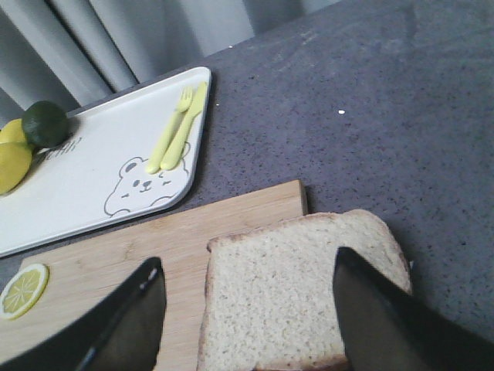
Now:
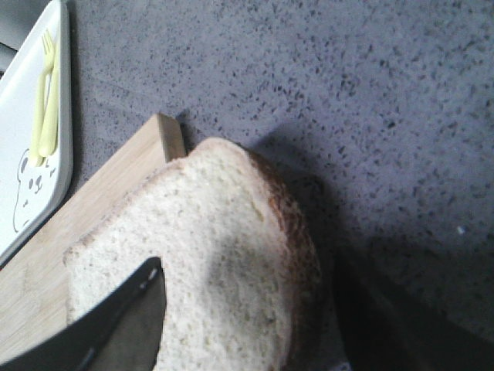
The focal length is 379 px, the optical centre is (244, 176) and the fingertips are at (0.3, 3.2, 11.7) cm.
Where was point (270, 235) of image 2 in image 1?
[397, 271]
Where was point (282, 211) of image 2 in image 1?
[406, 261]
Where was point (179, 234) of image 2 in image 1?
[326, 254]
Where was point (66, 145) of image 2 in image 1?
[193, 170]
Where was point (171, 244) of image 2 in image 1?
[318, 258]
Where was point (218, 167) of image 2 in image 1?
[363, 226]
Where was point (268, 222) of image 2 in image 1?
[396, 264]
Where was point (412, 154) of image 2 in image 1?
[473, 262]
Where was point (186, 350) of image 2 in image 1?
[322, 319]
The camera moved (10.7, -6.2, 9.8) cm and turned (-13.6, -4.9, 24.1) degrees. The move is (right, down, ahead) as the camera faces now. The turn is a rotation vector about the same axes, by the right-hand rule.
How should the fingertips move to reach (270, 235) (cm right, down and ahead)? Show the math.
In image 1: (397, 271)
Lens distortion: small
With the camera's turn undone = (397, 271) rotated by (13.6, 4.9, -24.1) degrees = (441, 105)
Disparity in x = 441 - 270 = 171 px
Pixels from centre = 441 - 244 = 197 px
Depth = (focal length * move right - pixels from centre * move ahead) / disparity = (379 * 10.7 - 197 * 9.8) / 171 = (4055.3 - 1930.6) / 171 = 2124.7 / 171 = 12.4 cm
Right of the camera = (x - centre x) * depth / focal length = (270 - 244) * 12.4 / 379 = 0.9 cm
Down from the camera = (y - centre y) * depth / focal length = (235 - 176) * 12.4 / 379 = 1.9 cm
Offset = (right, down, depth) - fingertips = (0.9, 1.9, 12.4) - (0.3, 3.2, 11.7) = (0.6, -1.3, 0.7) cm
Between the fingers? maybe
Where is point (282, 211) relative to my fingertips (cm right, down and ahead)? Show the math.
In image 1: (406, 261)
Lens distortion: small
With the camera's turn undone = (406, 261) rotated by (13.6, 4.9, -24.1) degrees = (447, 91)
Disparity in x = 447 - 282 = 165 px
Pixels from centre = 447 - 244 = 203 px
Depth = (focal length * move right - pixels from centre * move ahead) / disparity = (379 * 10.7 - 203 * 9.8) / 165 = (4055.3 - 1989.4) / 165 = 2065.9 / 165 = 12.5 cm
Right of the camera = (x - centre x) * depth / focal length = (282 - 244) * 12.5 / 379 = 1.3 cm
Down from the camera = (y - centre y) * depth / focal length = (211 - 176) * 12.5 / 379 = 1.2 cm
Offset = (right, down, depth) - fingertips = (1.3, 1.2, 12.5) - (0.3, 3.2, 11.7) = (1.0, -2.0, 0.8) cm
Between the fingers? no
